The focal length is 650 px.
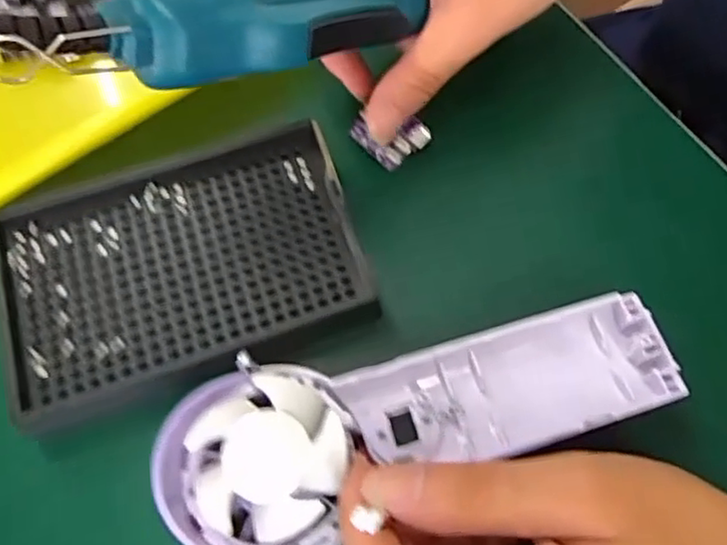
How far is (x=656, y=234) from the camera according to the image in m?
0.331

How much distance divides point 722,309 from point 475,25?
184 millimetres

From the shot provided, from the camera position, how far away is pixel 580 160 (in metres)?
0.342

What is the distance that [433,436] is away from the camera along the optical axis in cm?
23.4

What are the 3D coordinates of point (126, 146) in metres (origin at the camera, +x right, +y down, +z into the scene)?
(-0.100, -0.054, 0.284)

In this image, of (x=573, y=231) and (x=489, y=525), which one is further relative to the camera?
(x=573, y=231)

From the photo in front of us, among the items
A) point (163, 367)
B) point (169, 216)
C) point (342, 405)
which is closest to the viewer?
point (342, 405)

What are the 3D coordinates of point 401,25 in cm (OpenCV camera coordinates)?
(1.4, -9.3, 24.2)

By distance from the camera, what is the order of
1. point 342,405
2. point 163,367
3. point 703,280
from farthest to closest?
point 703,280, point 163,367, point 342,405

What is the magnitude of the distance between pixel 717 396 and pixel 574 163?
0.135 meters

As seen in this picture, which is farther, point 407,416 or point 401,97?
point 401,97

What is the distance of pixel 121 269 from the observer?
0.886 feet

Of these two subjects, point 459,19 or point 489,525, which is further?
point 459,19

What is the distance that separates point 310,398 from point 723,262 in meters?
0.228

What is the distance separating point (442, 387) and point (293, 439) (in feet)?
0.189

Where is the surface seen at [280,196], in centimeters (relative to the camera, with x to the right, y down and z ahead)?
(-3.5, -3.3, 28.1)

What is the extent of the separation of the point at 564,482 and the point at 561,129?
0.698ft

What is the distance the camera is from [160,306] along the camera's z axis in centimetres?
26.4

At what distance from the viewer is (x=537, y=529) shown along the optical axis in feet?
0.604

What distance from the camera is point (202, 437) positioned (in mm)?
210

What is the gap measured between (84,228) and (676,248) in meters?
0.280

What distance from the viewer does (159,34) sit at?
199 millimetres

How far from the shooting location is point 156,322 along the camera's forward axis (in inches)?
10.30
